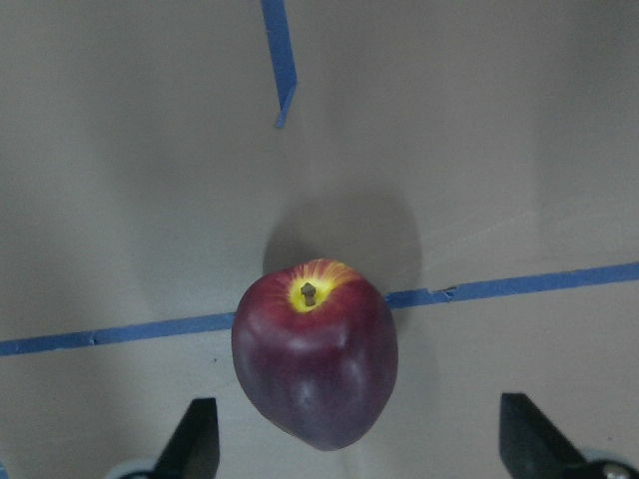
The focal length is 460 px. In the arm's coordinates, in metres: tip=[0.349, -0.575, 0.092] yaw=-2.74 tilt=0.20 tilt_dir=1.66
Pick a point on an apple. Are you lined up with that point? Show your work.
Apple: pixel (314, 336)
Going straight down, the gripper lands at: (355, 362)
Offset right in the image ≈ -0.016 m
Offset up in the image ≈ 0.010 m
Image right, in the arm's axes = (cos(yaw), sin(yaw)) = (cos(-2.74), sin(-2.74)) = (-0.920, -0.391)
Image up, in the arm's axes = (-sin(yaw), cos(yaw)) = (0.391, -0.920)
Move = offset right × image right + offset up × image up = -0.016 × (-0.920, -0.391) + 0.010 × (0.391, -0.920) = (0.019, -0.003) m
New position = tip + move = (0.349, -0.575) + (0.019, -0.003) = (0.368, -0.578) m
Length of the move = √(0.019² + (-0.003)²) = 0.019 m
Lined up (within 0.02 m)? 0.019 < 0.02, so yes
